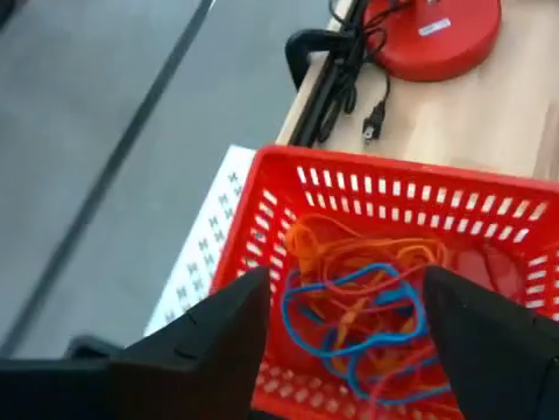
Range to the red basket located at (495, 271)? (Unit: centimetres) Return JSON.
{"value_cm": 18.1}
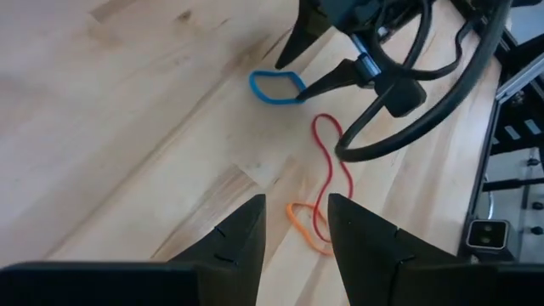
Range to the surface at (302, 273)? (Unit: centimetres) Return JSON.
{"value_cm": 26.5}
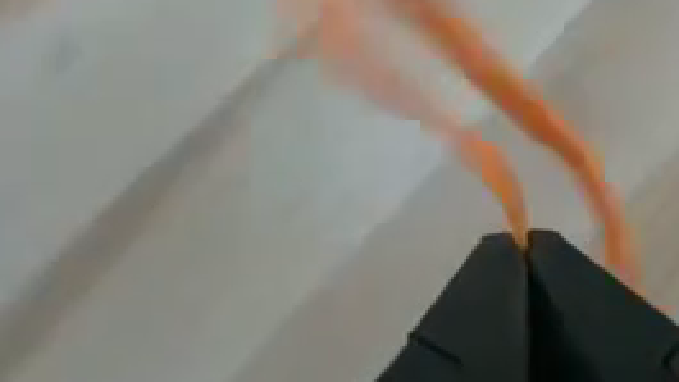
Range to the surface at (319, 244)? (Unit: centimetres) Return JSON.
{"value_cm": 19.9}
